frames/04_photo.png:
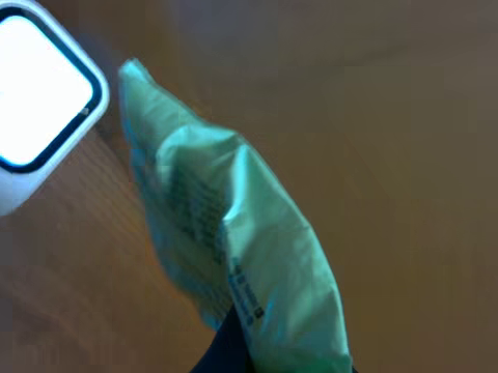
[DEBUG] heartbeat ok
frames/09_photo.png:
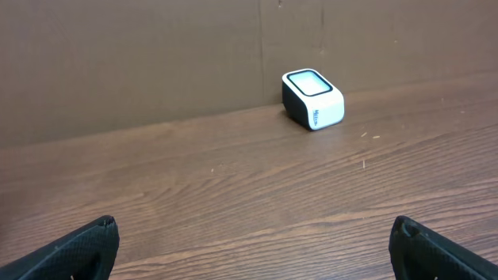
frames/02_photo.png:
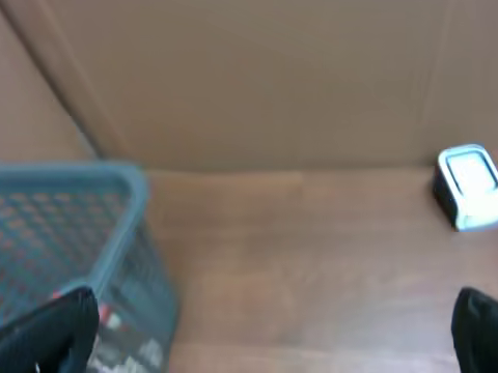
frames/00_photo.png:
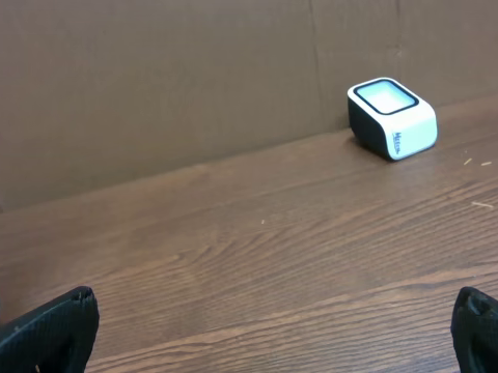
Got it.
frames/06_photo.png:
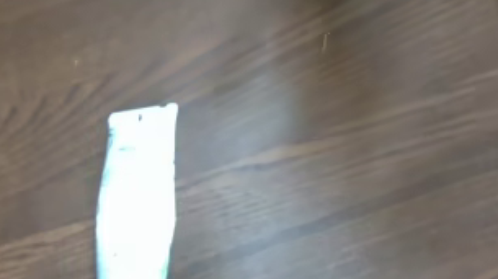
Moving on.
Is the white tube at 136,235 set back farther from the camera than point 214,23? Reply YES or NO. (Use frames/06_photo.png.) NO
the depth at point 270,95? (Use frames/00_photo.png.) approx. 602 mm
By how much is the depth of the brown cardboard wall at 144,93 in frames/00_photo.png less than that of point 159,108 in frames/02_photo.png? 113 mm
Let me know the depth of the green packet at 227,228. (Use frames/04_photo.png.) approx. 79 mm
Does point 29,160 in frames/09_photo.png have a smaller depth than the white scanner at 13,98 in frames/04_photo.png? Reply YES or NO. NO
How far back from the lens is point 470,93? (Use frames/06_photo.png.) approx. 518 mm
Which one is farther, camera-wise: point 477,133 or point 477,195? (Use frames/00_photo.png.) point 477,133
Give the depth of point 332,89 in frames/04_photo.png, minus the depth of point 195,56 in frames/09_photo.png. -312 mm
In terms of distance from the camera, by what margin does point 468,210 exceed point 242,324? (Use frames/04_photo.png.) approx. 234 mm
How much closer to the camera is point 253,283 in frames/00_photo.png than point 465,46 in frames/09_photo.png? 326 mm
